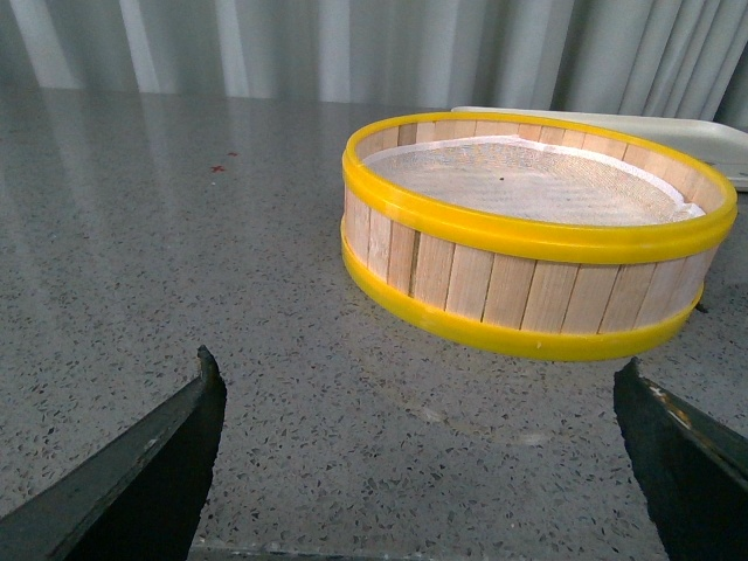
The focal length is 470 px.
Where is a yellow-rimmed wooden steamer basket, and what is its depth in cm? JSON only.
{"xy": [523, 286], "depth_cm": 20.0}
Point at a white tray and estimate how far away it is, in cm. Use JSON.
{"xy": [718, 145], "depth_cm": 61.7}
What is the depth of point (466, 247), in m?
0.199
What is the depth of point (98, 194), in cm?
36.9
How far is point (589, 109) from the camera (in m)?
0.720
